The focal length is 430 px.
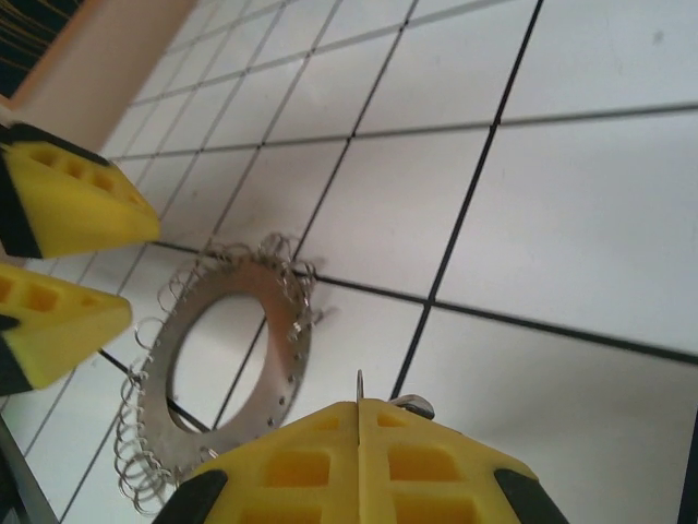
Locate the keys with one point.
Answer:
(359,384)

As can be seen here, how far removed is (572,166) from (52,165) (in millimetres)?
225

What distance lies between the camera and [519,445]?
0.147 meters

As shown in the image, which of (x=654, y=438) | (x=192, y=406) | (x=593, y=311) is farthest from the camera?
(x=192, y=406)

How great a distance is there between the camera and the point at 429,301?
194 millimetres

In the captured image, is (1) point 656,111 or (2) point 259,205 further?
(2) point 259,205

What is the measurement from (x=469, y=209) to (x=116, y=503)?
26.2 centimetres

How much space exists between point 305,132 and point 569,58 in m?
0.179

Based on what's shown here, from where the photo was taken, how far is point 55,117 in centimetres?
63.7

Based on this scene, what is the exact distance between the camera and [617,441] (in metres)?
0.132

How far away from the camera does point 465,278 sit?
0.189m

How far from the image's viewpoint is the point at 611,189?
17.0cm

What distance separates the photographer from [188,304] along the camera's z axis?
11.93 inches

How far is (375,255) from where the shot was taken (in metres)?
0.225

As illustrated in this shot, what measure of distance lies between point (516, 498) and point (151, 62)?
33.06 inches

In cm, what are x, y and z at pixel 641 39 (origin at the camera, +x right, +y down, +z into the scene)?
(13.2, -10.2, 19.2)

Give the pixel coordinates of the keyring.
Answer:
(292, 334)

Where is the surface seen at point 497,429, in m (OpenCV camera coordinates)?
(0.053, 0.058, 0.153)

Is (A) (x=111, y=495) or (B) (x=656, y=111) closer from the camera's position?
(B) (x=656, y=111)
